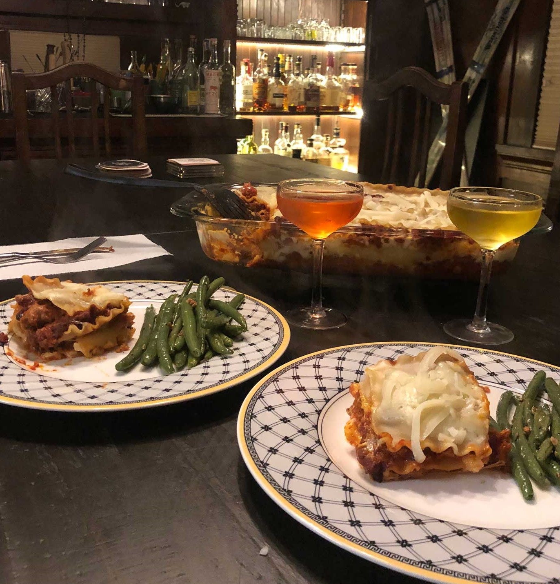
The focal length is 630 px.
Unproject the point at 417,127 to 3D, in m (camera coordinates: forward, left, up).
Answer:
(2.65, -0.58, 0.70)

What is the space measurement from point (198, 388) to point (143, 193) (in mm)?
1435

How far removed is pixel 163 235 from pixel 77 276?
1.14ft

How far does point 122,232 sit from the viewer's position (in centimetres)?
151

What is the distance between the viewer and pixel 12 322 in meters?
0.81

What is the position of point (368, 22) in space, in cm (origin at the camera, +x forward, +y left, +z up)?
(458, -65, 197)

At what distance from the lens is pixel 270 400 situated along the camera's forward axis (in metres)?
0.63

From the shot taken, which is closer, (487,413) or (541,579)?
(541,579)

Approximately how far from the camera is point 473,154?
4.38 meters

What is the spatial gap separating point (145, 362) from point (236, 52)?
4127mm

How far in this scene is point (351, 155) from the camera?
509 cm

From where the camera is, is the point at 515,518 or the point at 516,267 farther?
the point at 516,267

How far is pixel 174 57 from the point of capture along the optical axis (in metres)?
4.58

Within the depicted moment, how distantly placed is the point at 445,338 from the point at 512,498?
1.37 ft

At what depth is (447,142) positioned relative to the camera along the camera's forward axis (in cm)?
236

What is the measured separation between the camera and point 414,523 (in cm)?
48

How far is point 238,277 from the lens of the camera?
119cm

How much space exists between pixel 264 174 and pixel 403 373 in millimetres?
1774

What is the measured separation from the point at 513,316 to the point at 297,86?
3.83m

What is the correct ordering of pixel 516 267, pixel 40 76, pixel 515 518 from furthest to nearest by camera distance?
pixel 40 76
pixel 516 267
pixel 515 518

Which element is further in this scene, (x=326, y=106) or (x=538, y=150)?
(x=326, y=106)

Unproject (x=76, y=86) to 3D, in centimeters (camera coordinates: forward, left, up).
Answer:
(423, 138, 139)

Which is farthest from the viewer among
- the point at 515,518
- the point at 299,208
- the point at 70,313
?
the point at 299,208
